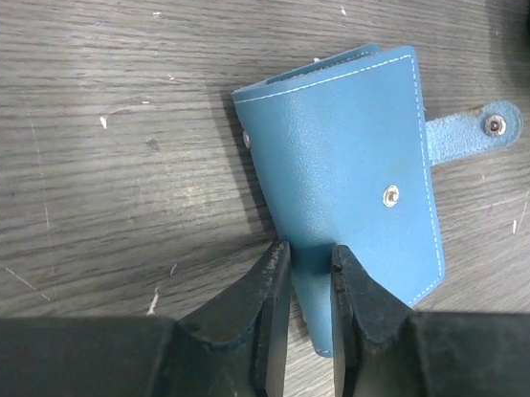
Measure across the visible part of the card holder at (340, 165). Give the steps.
Physical span ≈ 10.7 cm
Edge pixels: (357, 49), (435, 286)
Span in pixels = √((435 - 357)² + (286 - 49)²) = 250 px
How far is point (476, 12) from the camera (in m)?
0.227
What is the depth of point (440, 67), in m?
0.211
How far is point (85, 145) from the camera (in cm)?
11.5
